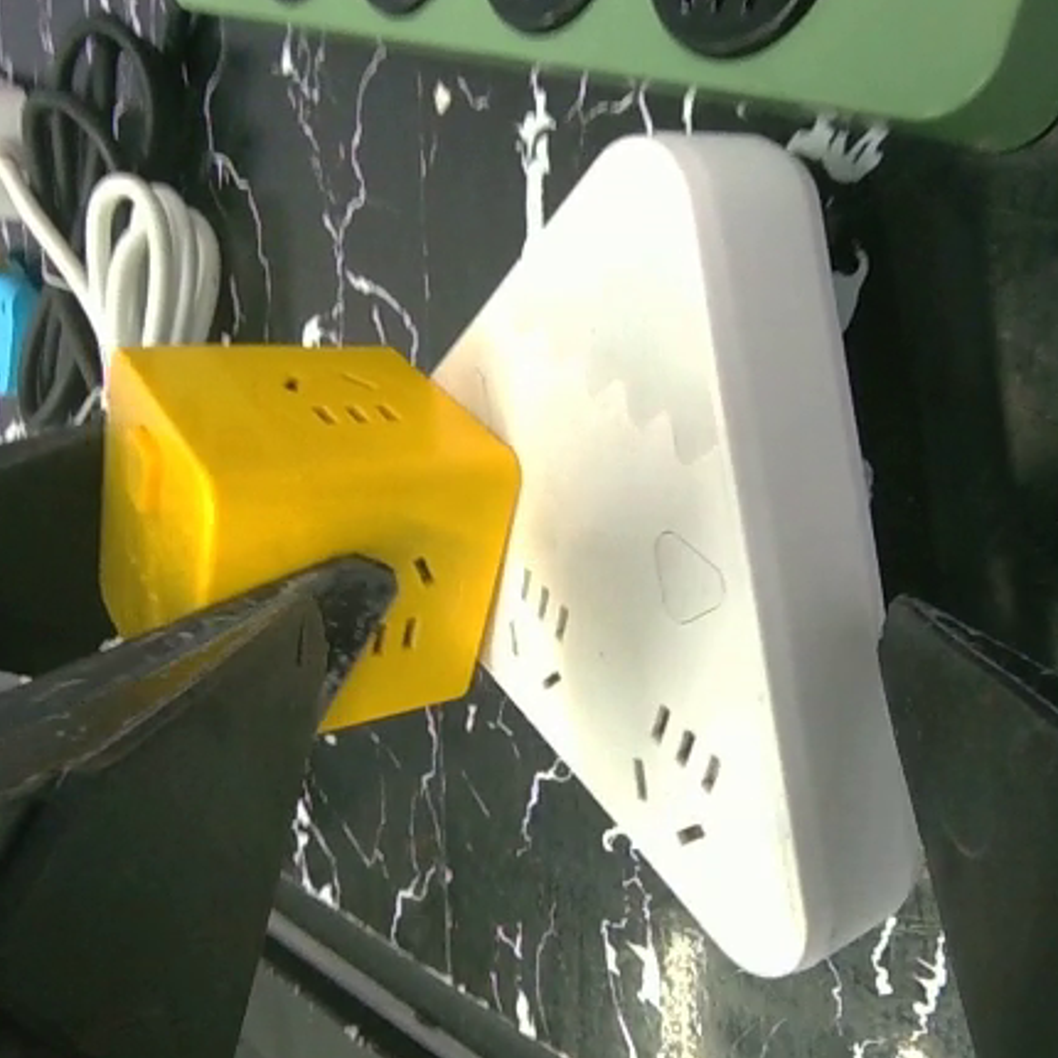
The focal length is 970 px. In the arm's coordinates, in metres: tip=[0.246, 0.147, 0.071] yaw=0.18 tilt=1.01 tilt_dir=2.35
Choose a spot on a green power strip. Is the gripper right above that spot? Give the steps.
Green power strip: pixel (923, 11)
Where the gripper would land: (650, 608)
Gap right in the picture ≈ 0.038 m
Gap up in the picture ≈ 0.089 m
Picture right, in the arm's axes = (cos(yaw), sin(yaw)) = (cos(0.18), sin(0.18)) = (0.984, 0.179)
Picture up, in the arm's axes = (-sin(yaw), cos(yaw)) = (-0.179, 0.984)
Move = gap right · picture right + gap up · picture up = 0.038 · (0.984, 0.179) + 0.089 · (-0.179, 0.984) = (0.021, 0.094) m
Goal = tip + move = (0.246, 0.147) + (0.021, 0.094) = (0.267, 0.241) m
Distance to move = √(0.021² + 0.094²) = 0.096 m
Lined up (within 0.02 m)? 0.096 ≥ 0.02, so no
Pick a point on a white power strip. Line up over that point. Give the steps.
White power strip: pixel (687, 621)
Where the gripper would land: (650, 608)
Gap right in the picture ≈ 0.008 m
Gap up in the picture ≈ -0.001 m
Picture right, in the arm's axes = (cos(yaw), sin(yaw)) = (cos(0.18), sin(0.18)) = (0.984, 0.179)
Picture up, in the arm's axes = (-sin(yaw), cos(yaw)) = (-0.179, 0.984)
Move = gap right · picture right + gap up · picture up = 0.008 · (0.984, 0.179) + (-0.001) · (-0.179, 0.984) = (0.008, 0.000) m
Goal = tip + move = (0.246, 0.147) + (0.008, 0.000) = (0.254, 0.147) m
Distance to move = √(0.008² + 0.000²) = 0.008 m
Lined up before the move (within 0.02 m)? 0.008 < 0.02, so yes
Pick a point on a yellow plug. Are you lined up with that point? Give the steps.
Yellow plug: pixel (262, 461)
Where the gripper would land: (650, 608)
Gap right in the picture ≈ -0.047 m
Gap up in the picture ≈ 0.025 m
Picture right, in the arm's axes = (cos(yaw), sin(yaw)) = (cos(0.18), sin(0.18)) = (0.984, 0.179)
Picture up, in the arm's axes = (-sin(yaw), cos(yaw)) = (-0.179, 0.984)
Move = gap right · picture right + gap up · picture up = -0.047 · (0.984, 0.179) + 0.025 · (-0.179, 0.984) = (-0.051, 0.016) m
Goal = tip + move = (0.246, 0.147) + (-0.051, 0.016) = (0.195, 0.163) m
Distance to move = √((-0.051)² + 0.016²) = 0.053 m
Lined up (within 0.02 m)? 0.053 ≥ 0.02, so no
